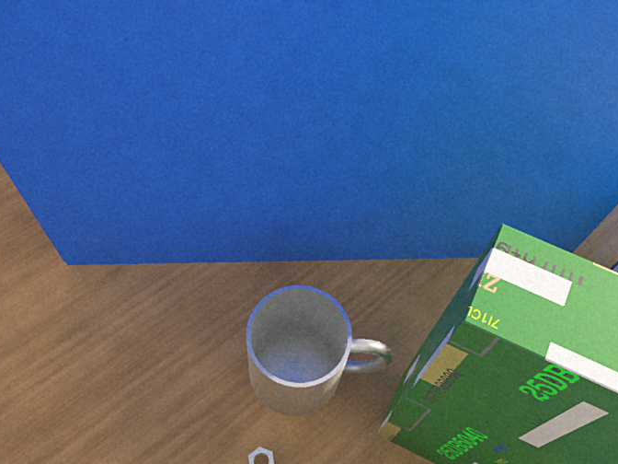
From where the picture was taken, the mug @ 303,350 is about 59 centimeters away.
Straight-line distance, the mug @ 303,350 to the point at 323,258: 9 centimeters.
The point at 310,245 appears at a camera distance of 61 centimeters.
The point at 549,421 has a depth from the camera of 37 centimeters.
